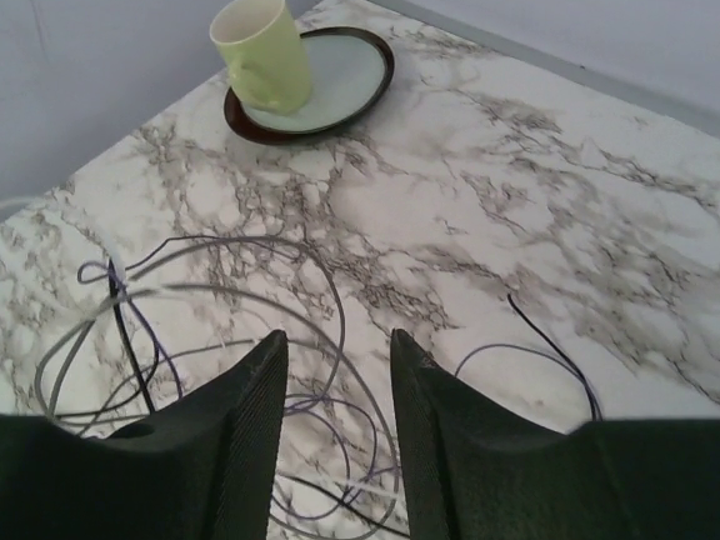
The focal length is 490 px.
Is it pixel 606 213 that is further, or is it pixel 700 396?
pixel 606 213

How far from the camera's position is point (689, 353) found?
1.084 ft

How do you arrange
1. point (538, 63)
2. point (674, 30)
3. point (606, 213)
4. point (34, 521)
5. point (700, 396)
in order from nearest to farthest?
1. point (34, 521)
2. point (700, 396)
3. point (606, 213)
4. point (674, 30)
5. point (538, 63)

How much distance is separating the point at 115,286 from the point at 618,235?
0.47 metres

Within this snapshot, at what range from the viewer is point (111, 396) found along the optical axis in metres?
0.42

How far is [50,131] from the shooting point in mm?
630

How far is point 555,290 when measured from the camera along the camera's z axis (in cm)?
37.9

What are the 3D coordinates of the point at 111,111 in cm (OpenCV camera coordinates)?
(-33.9, -21.6, 66.4)

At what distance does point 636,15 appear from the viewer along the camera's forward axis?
46.0 centimetres

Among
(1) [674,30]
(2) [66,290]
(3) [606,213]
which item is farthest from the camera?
(2) [66,290]

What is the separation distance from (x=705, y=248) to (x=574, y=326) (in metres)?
0.12

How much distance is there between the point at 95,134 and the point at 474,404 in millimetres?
725

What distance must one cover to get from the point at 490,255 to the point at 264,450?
33.6 centimetres

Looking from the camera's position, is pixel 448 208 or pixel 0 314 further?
pixel 0 314

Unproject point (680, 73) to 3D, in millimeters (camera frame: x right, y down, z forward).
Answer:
(295, -181, 461)

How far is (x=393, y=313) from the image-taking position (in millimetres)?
400

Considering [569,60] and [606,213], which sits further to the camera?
[569,60]

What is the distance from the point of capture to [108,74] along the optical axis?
636 mm

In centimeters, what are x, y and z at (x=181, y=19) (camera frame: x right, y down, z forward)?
(-23.9, -33.6, 65.7)

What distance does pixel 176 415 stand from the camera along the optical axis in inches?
3.23

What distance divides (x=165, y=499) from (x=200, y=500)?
0.01m

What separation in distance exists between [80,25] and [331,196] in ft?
1.29

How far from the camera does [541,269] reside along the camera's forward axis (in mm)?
391
